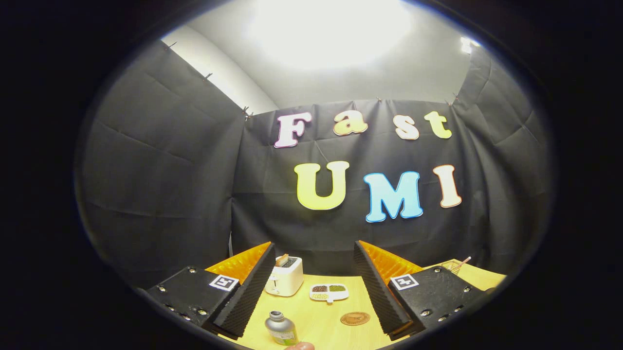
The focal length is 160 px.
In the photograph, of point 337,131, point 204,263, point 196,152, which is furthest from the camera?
point 337,131

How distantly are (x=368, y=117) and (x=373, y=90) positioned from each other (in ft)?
4.090

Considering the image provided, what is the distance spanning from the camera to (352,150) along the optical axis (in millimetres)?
916

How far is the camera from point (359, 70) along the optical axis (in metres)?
1.466

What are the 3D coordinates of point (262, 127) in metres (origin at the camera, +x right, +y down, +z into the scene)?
(-0.415, -0.484, 1.124)

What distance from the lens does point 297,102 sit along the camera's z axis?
7.039 ft

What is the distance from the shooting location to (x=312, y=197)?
85.9 cm

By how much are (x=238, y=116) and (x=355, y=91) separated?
5.226 feet

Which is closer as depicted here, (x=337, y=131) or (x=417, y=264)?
(x=417, y=264)

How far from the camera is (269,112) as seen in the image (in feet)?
3.849

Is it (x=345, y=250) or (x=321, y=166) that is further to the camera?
(x=321, y=166)

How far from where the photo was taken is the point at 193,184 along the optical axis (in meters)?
0.708

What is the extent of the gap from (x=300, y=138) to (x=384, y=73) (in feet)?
5.332

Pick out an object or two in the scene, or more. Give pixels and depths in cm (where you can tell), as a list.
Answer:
- round brown coaster (355,318)
- wire basket (453,266)
- small grey metal bottle (281,329)
- yellow table (316,318)
- white toaster (285,276): 46.0 cm

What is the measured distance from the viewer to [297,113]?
1.106 m

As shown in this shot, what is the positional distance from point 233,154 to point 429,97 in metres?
2.560

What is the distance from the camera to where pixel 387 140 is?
900 mm

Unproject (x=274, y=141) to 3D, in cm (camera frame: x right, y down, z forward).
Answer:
(-28.6, -31.6, 104.7)
